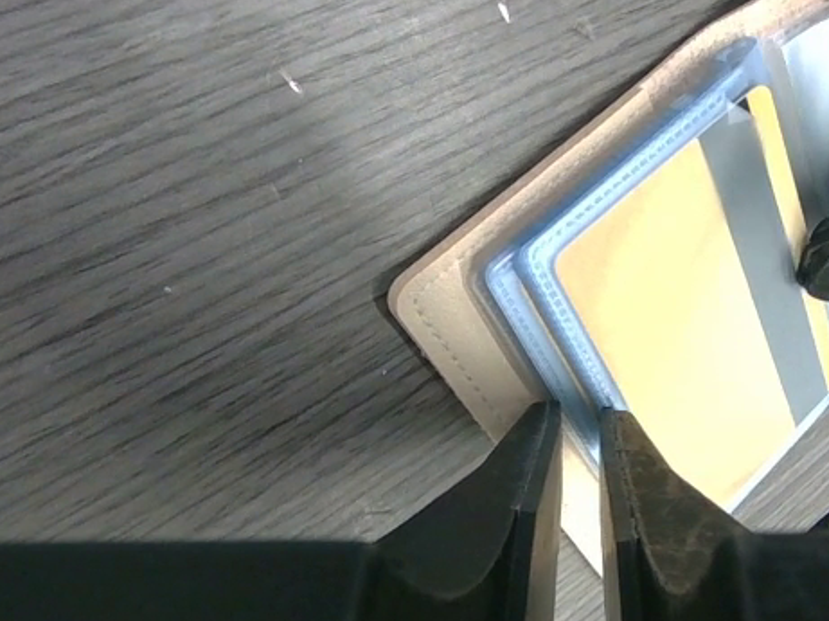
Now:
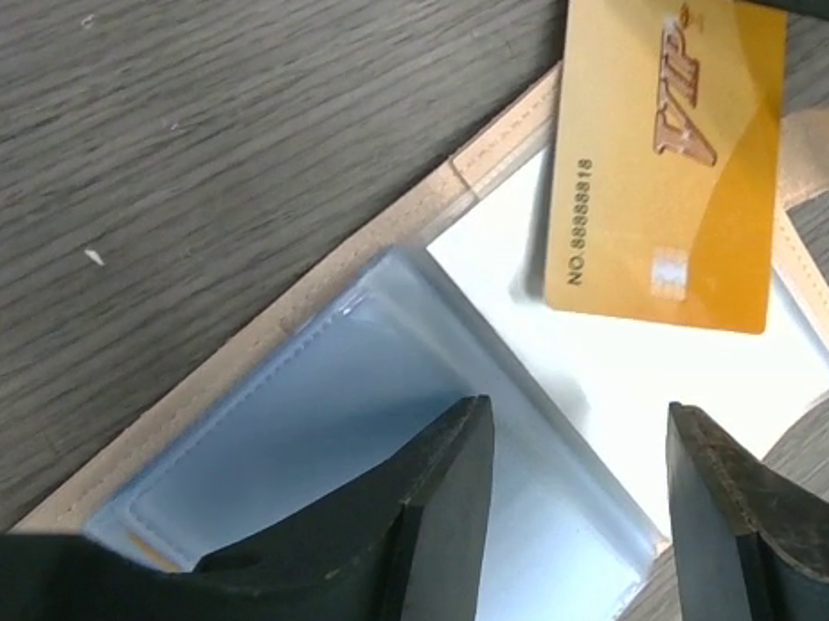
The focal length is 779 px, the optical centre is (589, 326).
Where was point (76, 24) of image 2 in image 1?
out of view
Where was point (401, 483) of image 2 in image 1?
on the gripper
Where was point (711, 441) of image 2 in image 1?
on the gripper
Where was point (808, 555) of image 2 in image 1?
on the gripper
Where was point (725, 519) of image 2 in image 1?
on the gripper
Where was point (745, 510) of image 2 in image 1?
on the gripper
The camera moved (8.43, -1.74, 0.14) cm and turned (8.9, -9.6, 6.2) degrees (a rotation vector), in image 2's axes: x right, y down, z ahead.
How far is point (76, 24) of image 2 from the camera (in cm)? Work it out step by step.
Same point in image 1: out of view, so can't triangulate
Depth ≈ 12.0 cm
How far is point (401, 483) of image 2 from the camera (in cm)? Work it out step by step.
Same point in image 1: it moves with the camera, so can't triangulate
Depth ≈ 10.1 cm
